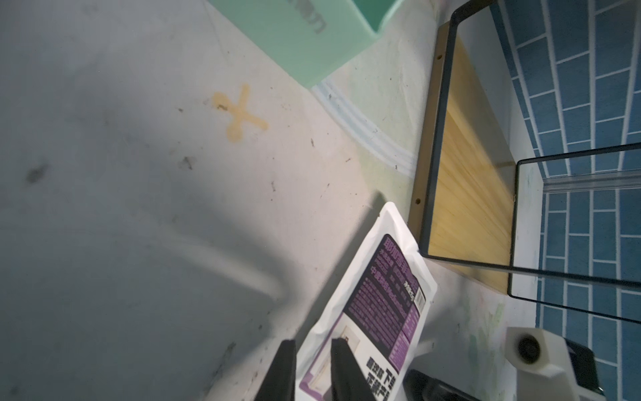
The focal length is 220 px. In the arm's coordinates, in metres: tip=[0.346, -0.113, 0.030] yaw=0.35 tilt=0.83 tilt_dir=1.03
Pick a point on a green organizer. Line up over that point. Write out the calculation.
Green organizer: at (310, 35)
Spot straight below the gripper: (289, 326)
Gap right in the picture ≈ -0.009 m (measured parallel to the ground, though from here the point appears right of the landing spot)
Gap up in the picture ≈ 0.113 m
Picture right, in the arm's axes = (cos(yaw), sin(yaw)) = (cos(0.35), sin(0.35)) = (0.939, 0.343)
Picture up, in the arm's axes = (-sin(yaw), cos(yaw)) = (-0.343, 0.939)
Move = gap right × picture right + gap up × picture up = -0.009 × (0.939, 0.343) + 0.113 × (-0.343, 0.939) = (-0.047, 0.103) m
Target = tip + move = (0.346, -0.113) + (-0.047, 0.103) = (0.299, -0.010) m
Distance to move = √((-0.047)² + 0.103²) = 0.113 m
Lined up to begin with (within 0.02 m)? 0.113 ≥ 0.02, so no
